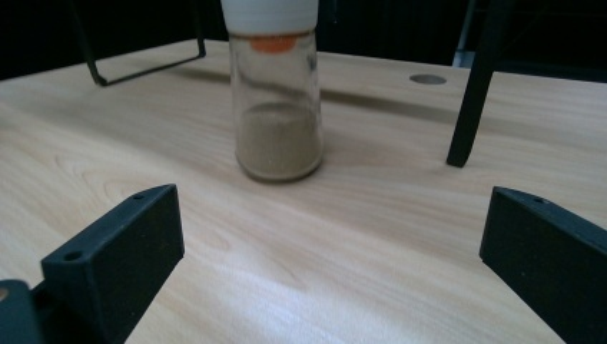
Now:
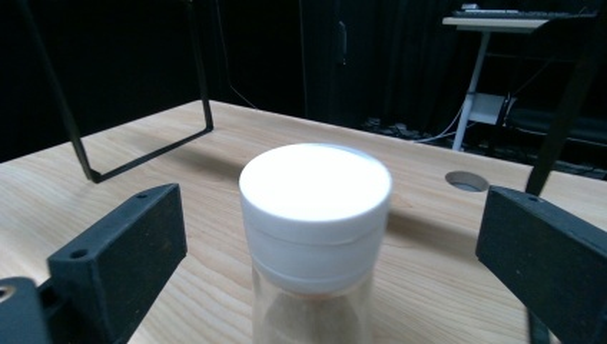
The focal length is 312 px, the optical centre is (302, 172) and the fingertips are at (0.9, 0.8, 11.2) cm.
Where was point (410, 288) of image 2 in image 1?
[363, 130]
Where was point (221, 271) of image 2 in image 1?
[212, 126]
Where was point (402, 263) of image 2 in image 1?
[360, 119]
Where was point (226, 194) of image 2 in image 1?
[218, 90]
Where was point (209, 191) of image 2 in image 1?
[203, 89]
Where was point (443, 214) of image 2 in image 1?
[402, 96]
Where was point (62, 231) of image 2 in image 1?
[77, 112]
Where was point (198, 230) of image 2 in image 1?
[193, 107]
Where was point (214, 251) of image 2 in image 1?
[207, 117]
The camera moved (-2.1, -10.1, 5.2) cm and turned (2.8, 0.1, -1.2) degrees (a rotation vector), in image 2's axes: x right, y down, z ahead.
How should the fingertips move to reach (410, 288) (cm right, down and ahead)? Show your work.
Match in image 1: (363, 130)
Lens distortion: small
Corrected for the turn = (363, 130) rotated by (-2.8, -0.1, 1.2) degrees = (363, 147)
Shift in y = 147 - 288 = -141 px
Pixels from centre = 147 - 172 = -25 px
Depth = (focal length * move down - pixels from centre * move ahead) / shift = (312 * (-10.1) - (-25) * 5.2) / (-141) = (-3151.2 - (-130)) / (-141) = -3021.2 / (-141) = 21.4 cm
Right of the camera = (x - centre x) * depth / focal length = (410 - 302) * 21.4 / 312 = 7.4 cm
Down from the camera = (y - centre y) * depth / focal length = (288 - 172) * 21.4 / 312 = 8.0 cm
From the fingertips = (right, down, depth) - fingertips = (7.4, 8.0, 21.4) - (0.9, 0.8, 11.2) = (6.5, 7.2, 10.2) cm
Between the fingers? no
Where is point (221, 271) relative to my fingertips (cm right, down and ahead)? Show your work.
Match in image 1: (212, 126)
Lens distortion: small
Corrected for the turn = (212, 126) rotated by (-2.8, -0.1, 1.2) degrees = (213, 140)
Shift in y = 140 - 271 = -131 px
Pixels from centre = 140 - 172 = -32 px
Depth = (focal length * move down - pixels from centre * move ahead) / shift = (312 * (-10.1) - (-32) * 5.2) / (-131) = (-3151.2 - (-166.4)) / (-131) = -2984.8 / (-131) = 22.8 cm
Right of the camera = (x - centre x) * depth / focal length = (221 - 302) * 22.8 / 312 = -5.9 cm
Down from the camera = (y - centre y) * depth / focal length = (271 - 172) * 22.8 / 312 = 7.2 cm
From the fingertips = (right, down, depth) - fingertips = (-5.9, 7.2, 22.8) - (0.9, 0.8, 11.2) = (-6.8, 6.4, 11.6) cm
Between the fingers? no
